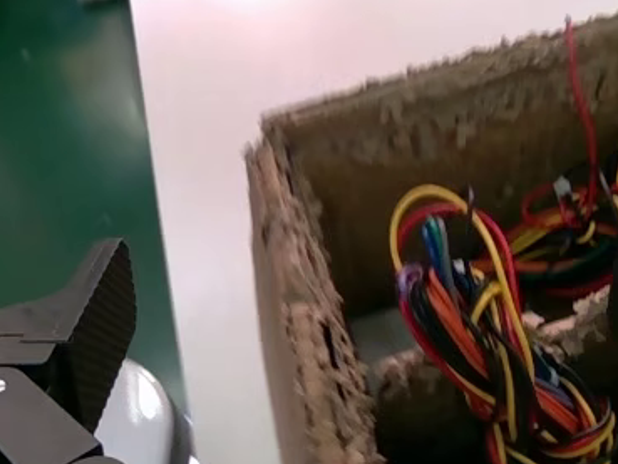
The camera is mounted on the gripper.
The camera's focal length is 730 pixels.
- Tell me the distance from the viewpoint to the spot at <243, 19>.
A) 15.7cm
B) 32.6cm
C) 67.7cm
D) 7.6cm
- C
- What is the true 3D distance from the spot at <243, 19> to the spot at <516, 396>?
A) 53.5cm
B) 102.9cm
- A
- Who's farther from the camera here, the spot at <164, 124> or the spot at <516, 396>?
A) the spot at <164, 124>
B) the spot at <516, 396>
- A
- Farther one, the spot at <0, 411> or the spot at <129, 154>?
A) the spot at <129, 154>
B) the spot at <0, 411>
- A
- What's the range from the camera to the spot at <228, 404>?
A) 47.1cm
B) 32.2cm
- A
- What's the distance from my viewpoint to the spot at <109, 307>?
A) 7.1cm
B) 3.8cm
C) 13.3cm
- C
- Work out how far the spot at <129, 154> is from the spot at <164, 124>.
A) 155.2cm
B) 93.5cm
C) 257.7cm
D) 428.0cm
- B
